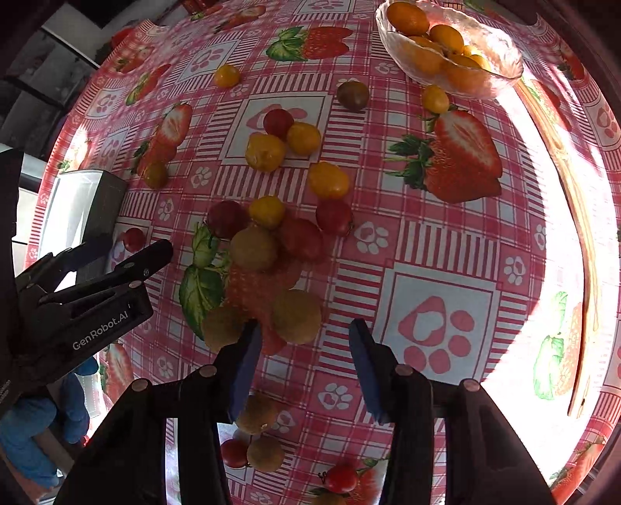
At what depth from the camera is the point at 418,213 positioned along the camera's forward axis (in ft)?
0.410

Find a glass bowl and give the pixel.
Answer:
[501,43]

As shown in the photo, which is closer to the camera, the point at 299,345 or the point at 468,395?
the point at 468,395

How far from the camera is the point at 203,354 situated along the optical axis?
14.5 cm

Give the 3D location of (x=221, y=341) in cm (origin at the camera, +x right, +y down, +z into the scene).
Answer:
(-4.5, 4.2, 12.0)

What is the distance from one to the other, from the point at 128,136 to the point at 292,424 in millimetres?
343

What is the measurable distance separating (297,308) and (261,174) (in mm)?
93

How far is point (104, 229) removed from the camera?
0.170 m

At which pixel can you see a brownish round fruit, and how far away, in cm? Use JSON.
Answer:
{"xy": [297, 317], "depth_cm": 11.3}

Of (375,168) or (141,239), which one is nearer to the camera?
(375,168)

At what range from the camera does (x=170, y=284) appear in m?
0.157

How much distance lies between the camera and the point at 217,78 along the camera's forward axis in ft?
0.517

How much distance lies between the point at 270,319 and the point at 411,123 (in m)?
0.160

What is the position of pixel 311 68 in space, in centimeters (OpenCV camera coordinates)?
(0.6, -16.9, 15.4)

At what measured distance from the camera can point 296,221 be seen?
0.406 feet

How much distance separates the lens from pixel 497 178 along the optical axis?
114 mm

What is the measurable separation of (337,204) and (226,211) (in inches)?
2.54

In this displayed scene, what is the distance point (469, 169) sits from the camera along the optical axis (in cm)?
11.9

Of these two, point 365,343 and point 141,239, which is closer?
point 365,343

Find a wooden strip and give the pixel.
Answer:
(582, 233)
